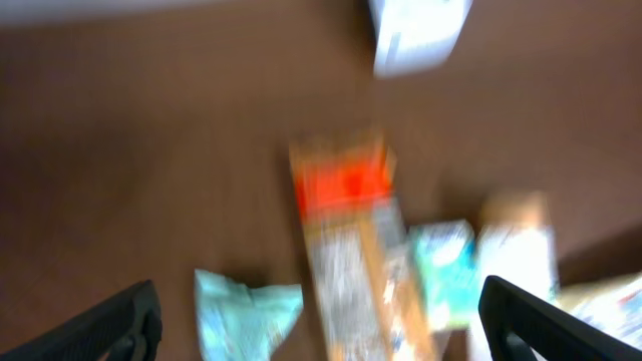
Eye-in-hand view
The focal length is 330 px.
how far the green packet at column 442, row 240 from gripper fingers
Roughly is fine.
0.20 m.
